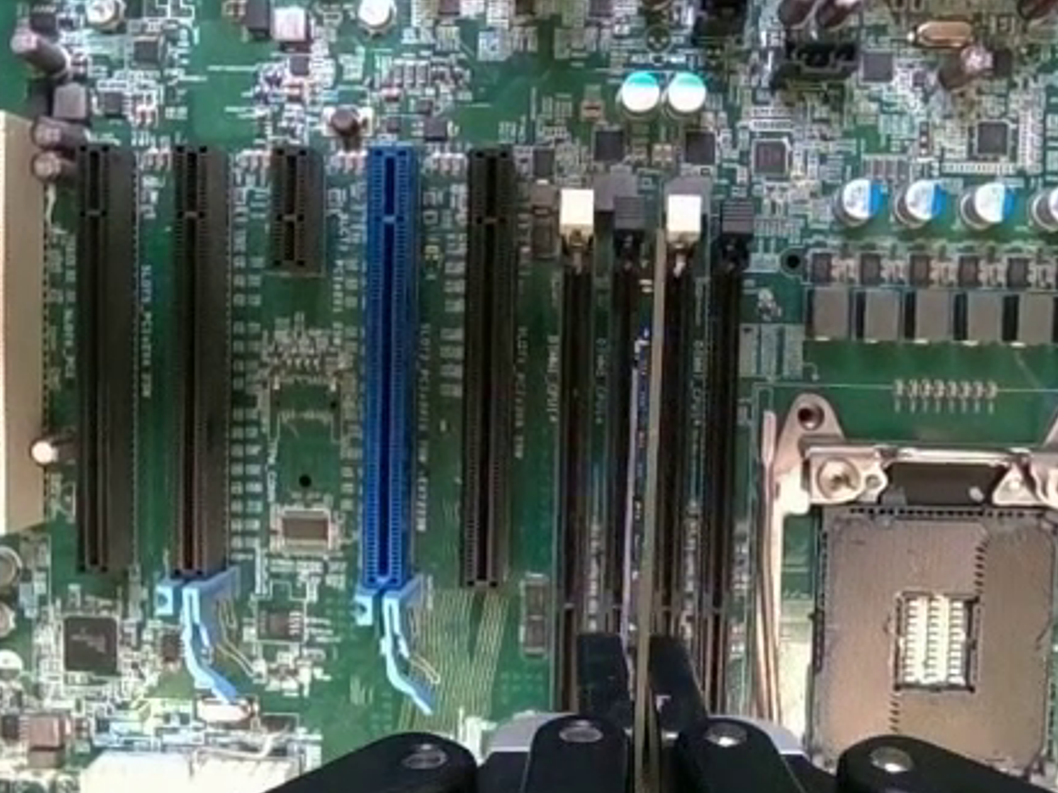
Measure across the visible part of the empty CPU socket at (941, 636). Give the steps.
True size ~ 4.9 cm
Opposite edges: (821, 630), (1052, 643)
Size in pixels = sqrt((1052 - 821)**2 + (643 - 630)**2) = 231 px
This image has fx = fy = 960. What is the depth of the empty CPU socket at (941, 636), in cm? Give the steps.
Distance from the camera = focal length * true size / size in pixels = 960 * 4.9 / 231 = 20.4 cm
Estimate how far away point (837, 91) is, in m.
0.20
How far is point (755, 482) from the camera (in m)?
0.20
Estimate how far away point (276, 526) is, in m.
0.21
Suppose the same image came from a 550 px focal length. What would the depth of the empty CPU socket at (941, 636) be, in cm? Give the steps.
Distance from the camera = focal length * true size / size in pixels = 550 * 4.9 / 231 = 11.7 cm
